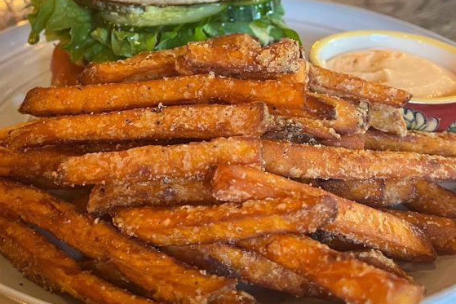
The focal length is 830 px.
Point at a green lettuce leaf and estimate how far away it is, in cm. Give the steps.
Location: (135, 41)
Edge pixels: (32, 28), (294, 31)
Apparent span = sqrt((294 - 32)^2 + (31 - 28)^2) = 262 px
True span: about 12.3 cm
Distance = focal length * true span / apparent span = 830 * 12.3 / 262 = 39.0 cm
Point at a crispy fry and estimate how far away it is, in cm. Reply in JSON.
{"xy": [90, 239], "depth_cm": 27.8}
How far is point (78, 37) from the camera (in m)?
0.391
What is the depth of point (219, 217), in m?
0.272
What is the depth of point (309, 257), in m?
0.264
